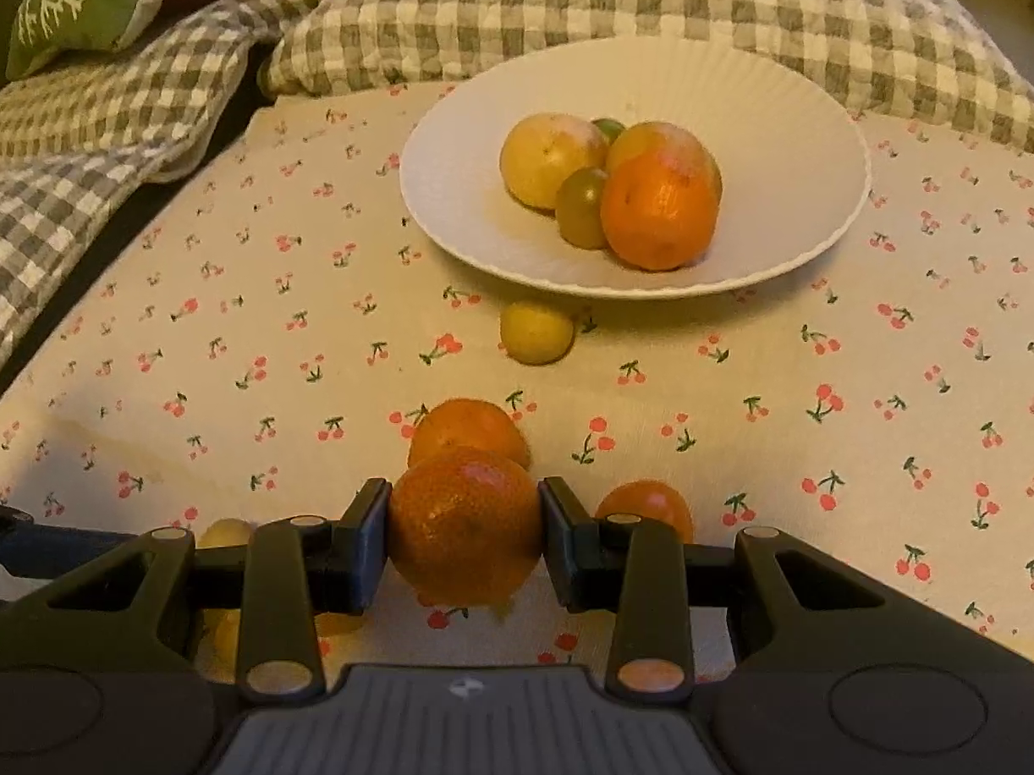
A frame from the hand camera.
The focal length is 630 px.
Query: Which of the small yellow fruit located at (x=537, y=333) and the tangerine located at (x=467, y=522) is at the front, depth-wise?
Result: the tangerine
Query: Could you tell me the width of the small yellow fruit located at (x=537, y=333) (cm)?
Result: 2.9cm
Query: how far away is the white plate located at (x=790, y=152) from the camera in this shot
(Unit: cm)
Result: 25.4cm
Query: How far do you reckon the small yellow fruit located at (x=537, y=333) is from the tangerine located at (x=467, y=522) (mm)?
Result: 120mm
